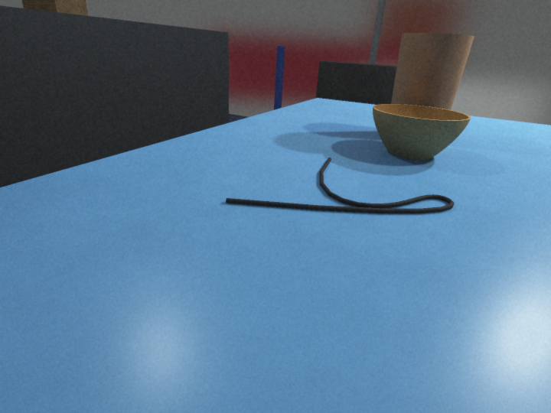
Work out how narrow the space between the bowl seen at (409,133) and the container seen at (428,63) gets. 0.010m
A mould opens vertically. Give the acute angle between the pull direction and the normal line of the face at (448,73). 88°
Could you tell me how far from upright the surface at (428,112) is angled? 13°
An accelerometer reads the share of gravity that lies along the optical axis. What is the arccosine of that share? 64°
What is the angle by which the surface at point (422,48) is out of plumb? 2°
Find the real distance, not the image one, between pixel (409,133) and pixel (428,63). 0.134m
